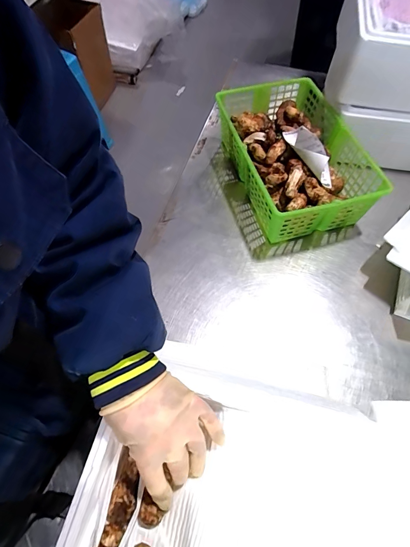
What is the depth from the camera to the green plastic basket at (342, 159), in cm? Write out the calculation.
Edges: (269, 82), (336, 229)
Actual span across the line of sight ≈ 34.3 cm
Span in the image = √((336 − 269)² + (229 − 82)²) = 162 px
Focal length ≈ 320 px
Depth = focal length × actual span / span in the image = 320 × 34.3 / 162 = 67.8 cm
